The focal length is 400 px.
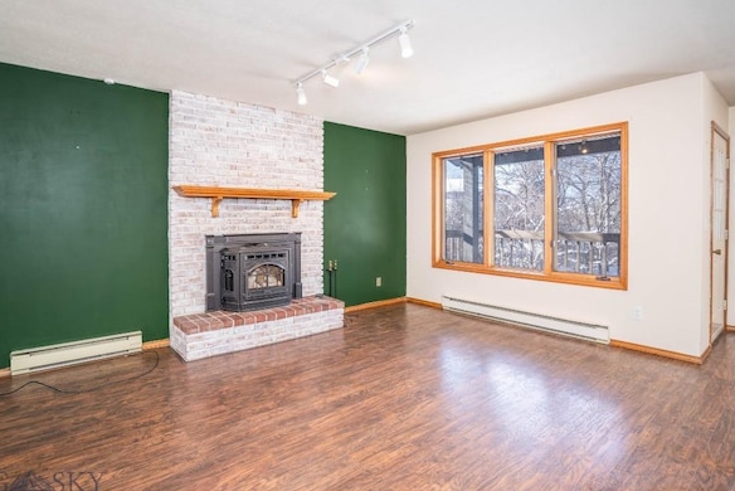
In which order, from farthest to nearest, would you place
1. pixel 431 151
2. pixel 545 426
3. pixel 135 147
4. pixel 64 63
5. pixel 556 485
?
pixel 431 151 → pixel 135 147 → pixel 64 63 → pixel 545 426 → pixel 556 485

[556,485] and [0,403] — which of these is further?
[0,403]

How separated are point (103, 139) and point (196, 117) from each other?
35.5 inches

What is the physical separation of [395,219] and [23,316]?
4.60m

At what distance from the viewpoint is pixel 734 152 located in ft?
15.5

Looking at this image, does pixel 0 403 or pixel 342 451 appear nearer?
pixel 342 451

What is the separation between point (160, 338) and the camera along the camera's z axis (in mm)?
4094

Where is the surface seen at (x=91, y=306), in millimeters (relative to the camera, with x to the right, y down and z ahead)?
(-2580, 570, 3692)

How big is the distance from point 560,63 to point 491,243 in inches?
98.1

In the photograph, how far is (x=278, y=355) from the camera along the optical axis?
3855mm

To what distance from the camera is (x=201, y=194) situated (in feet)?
13.2

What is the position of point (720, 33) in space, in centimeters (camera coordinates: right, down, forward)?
(245, -147, 290)

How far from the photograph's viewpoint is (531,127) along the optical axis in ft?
16.0

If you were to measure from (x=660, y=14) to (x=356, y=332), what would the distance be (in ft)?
12.3

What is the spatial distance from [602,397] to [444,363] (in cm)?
122

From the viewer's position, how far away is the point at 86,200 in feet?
12.0

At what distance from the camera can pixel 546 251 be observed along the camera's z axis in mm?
4851

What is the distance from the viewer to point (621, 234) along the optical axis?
4.22 metres

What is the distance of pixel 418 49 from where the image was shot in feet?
10.2

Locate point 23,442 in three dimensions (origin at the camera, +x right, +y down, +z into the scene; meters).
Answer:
(-2.02, 1.16, 2.31)

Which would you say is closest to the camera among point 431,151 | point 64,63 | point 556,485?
point 556,485

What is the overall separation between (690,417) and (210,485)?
2.96 meters

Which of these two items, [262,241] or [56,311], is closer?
[56,311]
